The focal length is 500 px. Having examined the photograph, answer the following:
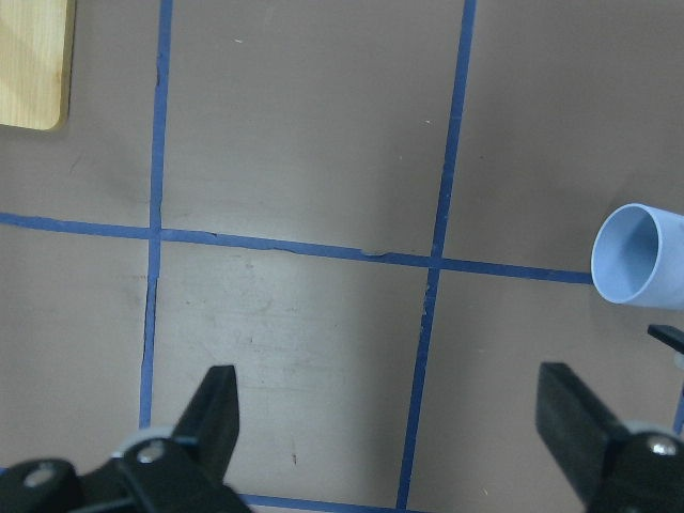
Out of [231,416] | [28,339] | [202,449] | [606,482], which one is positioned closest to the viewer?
[606,482]

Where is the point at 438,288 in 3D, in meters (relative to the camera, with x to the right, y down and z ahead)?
(0.075, 0.029, 0.429)

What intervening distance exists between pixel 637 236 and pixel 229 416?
1.257 feet

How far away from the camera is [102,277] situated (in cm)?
42.8

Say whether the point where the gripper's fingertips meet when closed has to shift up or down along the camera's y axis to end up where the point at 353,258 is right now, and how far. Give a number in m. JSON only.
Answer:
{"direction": "up", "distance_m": 0.036}

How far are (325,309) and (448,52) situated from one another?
0.766 ft

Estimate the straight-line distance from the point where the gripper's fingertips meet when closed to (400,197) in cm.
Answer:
27.4

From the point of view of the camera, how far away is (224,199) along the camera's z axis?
418mm

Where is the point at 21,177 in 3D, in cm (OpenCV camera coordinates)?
(-27.4, -6.4, 41.5)

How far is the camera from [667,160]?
1.351ft

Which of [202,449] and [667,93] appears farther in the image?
[667,93]

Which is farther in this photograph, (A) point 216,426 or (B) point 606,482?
(A) point 216,426

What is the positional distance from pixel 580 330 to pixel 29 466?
430 mm

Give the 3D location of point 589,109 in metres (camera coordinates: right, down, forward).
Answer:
(0.194, -0.118, 0.406)

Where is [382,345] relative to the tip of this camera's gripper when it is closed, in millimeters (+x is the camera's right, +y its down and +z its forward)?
(16, 41, 278)

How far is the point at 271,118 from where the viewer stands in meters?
0.407

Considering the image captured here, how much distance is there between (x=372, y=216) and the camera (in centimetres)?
42.0

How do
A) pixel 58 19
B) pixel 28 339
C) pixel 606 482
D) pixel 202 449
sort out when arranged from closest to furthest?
pixel 606 482
pixel 202 449
pixel 58 19
pixel 28 339

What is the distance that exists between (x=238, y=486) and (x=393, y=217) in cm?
28.4

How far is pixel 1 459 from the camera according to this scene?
45.5cm

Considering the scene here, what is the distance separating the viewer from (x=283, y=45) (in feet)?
1.307

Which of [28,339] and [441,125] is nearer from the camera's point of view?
[441,125]

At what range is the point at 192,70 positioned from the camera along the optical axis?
401mm

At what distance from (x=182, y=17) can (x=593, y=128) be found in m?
0.343

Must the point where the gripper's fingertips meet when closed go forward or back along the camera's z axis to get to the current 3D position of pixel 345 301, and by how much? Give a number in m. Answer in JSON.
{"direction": "forward", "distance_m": 0.272}

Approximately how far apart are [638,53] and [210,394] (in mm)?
429

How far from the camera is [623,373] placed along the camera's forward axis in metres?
0.441
